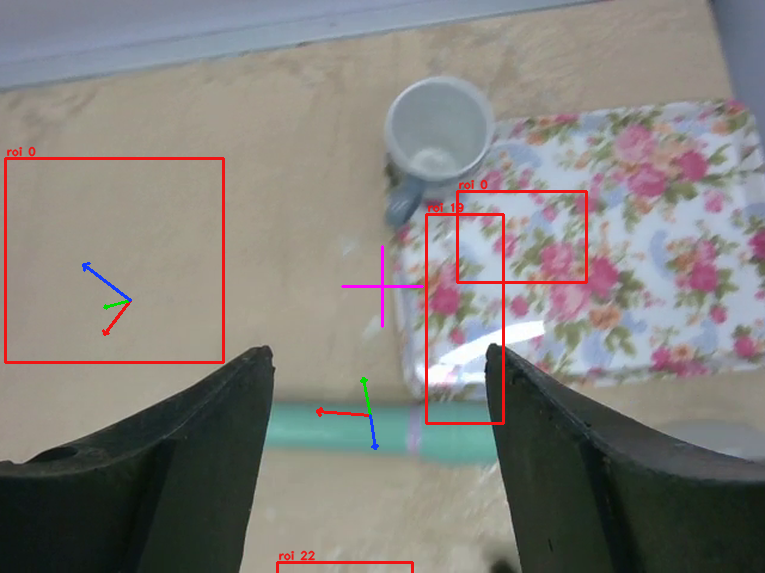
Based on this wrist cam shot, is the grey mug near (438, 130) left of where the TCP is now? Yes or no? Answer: no
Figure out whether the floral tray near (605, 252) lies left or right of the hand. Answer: right
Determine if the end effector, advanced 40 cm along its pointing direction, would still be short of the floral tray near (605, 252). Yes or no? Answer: no
